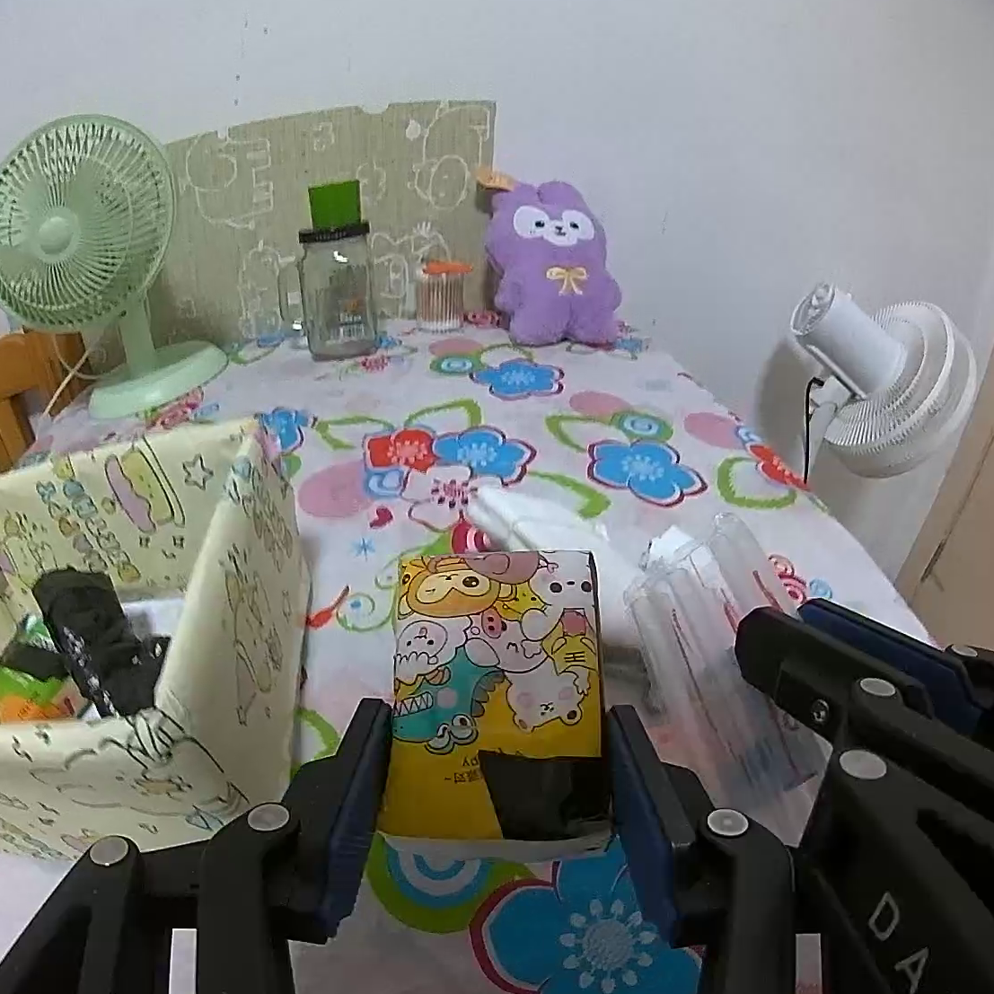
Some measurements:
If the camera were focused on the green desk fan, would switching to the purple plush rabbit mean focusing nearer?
no
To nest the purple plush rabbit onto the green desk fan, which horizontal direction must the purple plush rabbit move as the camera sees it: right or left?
left
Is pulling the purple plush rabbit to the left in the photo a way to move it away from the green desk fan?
no
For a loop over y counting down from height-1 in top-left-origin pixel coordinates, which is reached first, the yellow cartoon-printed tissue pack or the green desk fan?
the yellow cartoon-printed tissue pack
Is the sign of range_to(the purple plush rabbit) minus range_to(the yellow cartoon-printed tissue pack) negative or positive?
positive
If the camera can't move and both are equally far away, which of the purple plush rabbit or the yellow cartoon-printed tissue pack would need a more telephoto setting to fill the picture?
the yellow cartoon-printed tissue pack
